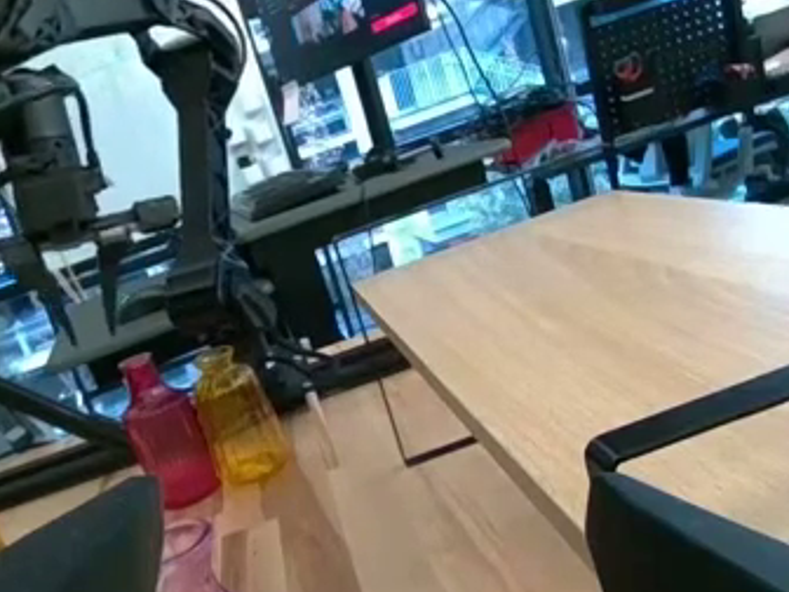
(1) Is the red vase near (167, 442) narrower than 9.9 centimetres or not?
a. Yes b. No
Solution: a
(2) For the red vase to end up horizontally centred in the image, which way sideways does it need to move?
a. right b. left
Solution: a
